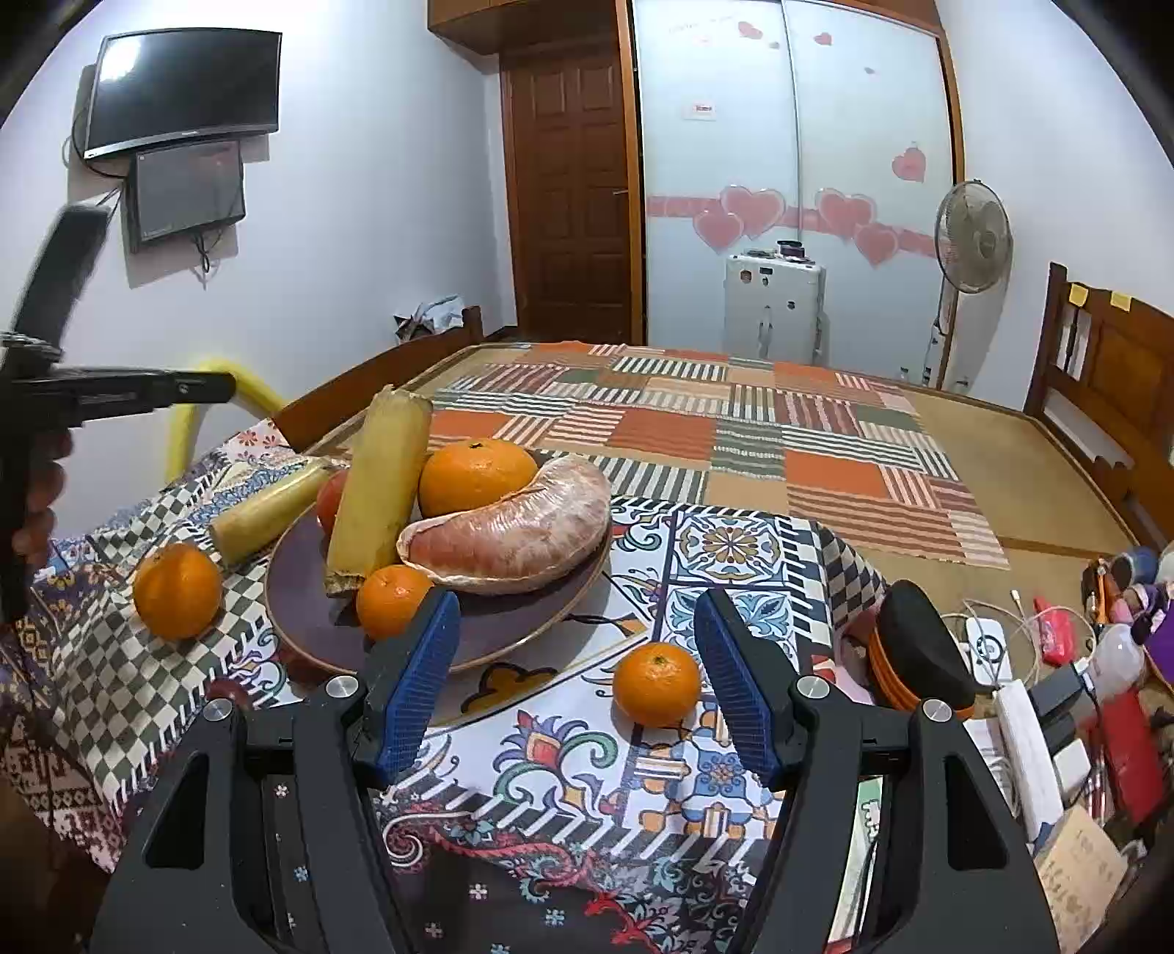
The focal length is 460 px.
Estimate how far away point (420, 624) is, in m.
0.094
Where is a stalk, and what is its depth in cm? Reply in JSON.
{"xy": [268, 507], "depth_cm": 26.8}
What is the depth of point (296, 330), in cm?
135.7
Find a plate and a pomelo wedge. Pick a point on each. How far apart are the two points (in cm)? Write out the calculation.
Plate: pixel (514, 632), depth ≈ 17.9 cm
Pomelo wedge: pixel (514, 536), depth ≈ 20.3 cm
Offset in the image plane ≈ 3.7 cm
Depth offset = 20.3 - 17.9 = 2.4 cm
Distance = √(offset in the image plane² + depth offset²) = √(3.7² + 2.4²) = 4.4 cm
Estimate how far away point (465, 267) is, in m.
2.338
